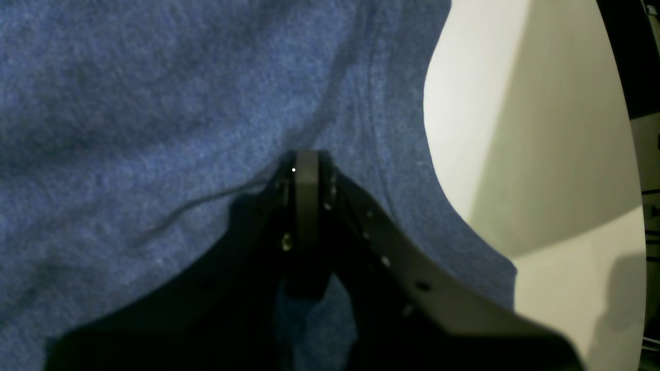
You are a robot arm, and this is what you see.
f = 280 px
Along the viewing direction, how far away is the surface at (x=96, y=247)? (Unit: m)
0.098
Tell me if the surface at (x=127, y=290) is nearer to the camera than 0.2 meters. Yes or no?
Yes
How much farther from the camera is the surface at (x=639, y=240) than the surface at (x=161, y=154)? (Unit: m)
0.080
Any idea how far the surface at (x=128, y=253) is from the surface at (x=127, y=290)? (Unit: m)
0.013
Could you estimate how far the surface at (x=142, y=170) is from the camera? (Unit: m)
0.102
